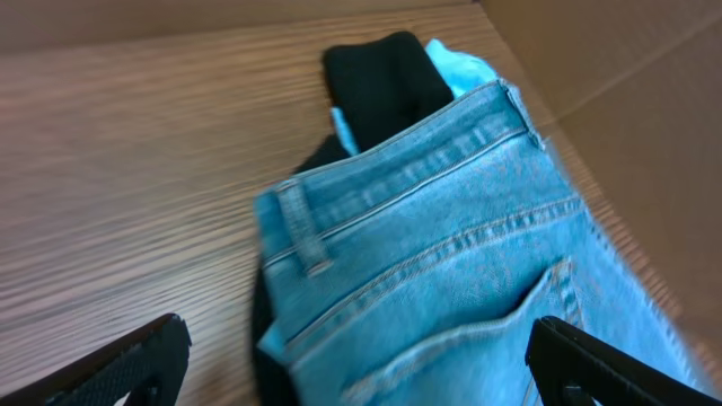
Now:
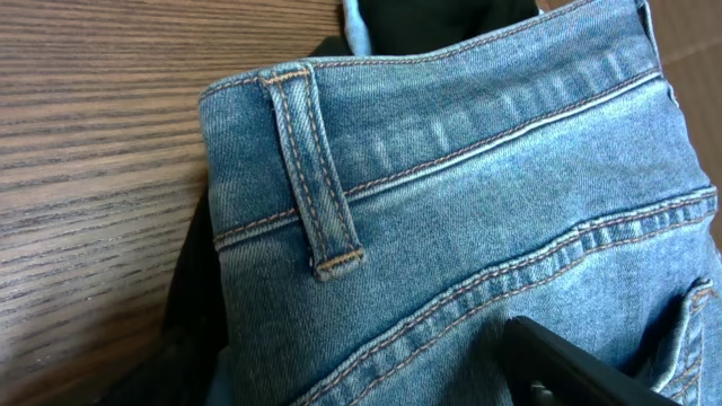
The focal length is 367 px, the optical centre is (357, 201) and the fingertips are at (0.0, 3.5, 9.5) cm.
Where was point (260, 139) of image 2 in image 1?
[276, 217]
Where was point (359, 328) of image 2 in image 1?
[330, 298]
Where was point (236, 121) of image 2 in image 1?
[266, 211]
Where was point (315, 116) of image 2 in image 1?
[302, 202]
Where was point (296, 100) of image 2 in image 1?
[291, 197]
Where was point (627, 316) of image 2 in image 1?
[498, 284]
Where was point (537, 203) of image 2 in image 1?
[426, 226]
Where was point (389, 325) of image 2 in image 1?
[344, 296]
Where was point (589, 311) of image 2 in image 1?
[466, 283]
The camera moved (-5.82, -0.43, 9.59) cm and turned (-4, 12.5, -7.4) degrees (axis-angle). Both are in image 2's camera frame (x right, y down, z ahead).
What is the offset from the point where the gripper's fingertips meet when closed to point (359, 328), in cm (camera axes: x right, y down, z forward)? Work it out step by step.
Same point in image 1: (330, 298)
Lens distortion: small
Without the rotation = (330, 298) rotated by (4, -12.5, 7.4) degrees = (237, 265)
Disparity in x = 237 - 359 = -122 px
Pixels from centre = 237 - 357 = -120 px
Depth = (focal length * move right - pixels from centre * move ahead) / disparity = (367 * (-5.82) - (-120) * 9.59) / (-122) = (-2135.94 - (-1150.8)) / (-122) = -985.14 / (-122) = 8.1 cm
Right of the camera = (x - centre x) * depth / focal length = (359 - 357) * 8.1 / 367 = 0.0 cm
Down from the camera = (y - centre y) * depth / focal length = (328 - 201) * 8.1 / 367 = 2.8 cm
From the fingertips = (right, down, depth) - fingertips = (0.0, 2.8, 8.1) - (0.0, 3.5, 9.5) = (0.0, -0.7, -1.4) cm
If I closed now, would that point be between the fingertips? maybe
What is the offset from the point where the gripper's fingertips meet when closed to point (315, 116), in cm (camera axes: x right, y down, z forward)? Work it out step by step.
Same point in image 1: (302, 202)
Lens distortion: small
Without the rotation = (302, 202) rotated by (4, -12.5, 7.4) degrees = (218, 163)
Disparity in x = 218 - 315 = -97 px
Pixels from centre = 218 - 357 = -139 px
Depth = (focal length * move right - pixels from centre * move ahead) / disparity = (367 * (-5.82) - (-139) * 9.59) / (-97) = (-2135.94 - (-1333.01)) / (-97) = -802.93 / (-97) = 8.3 cm
Right of the camera = (x - centre x) * depth / focal length = (315 - 357) * 8.3 / 367 = -0.9 cm
Down from the camera = (y - centre y) * depth / focal length = (116 - 201) * 8.3 / 367 = -1.9 cm
From the fingertips = (right, down, depth) - fingertips = (-0.9, -1.9, 8.3) - (0.0, 3.5, 9.5) = (-0.9, -5.4, -1.2) cm
If I closed now, would that point be between the fingertips? no
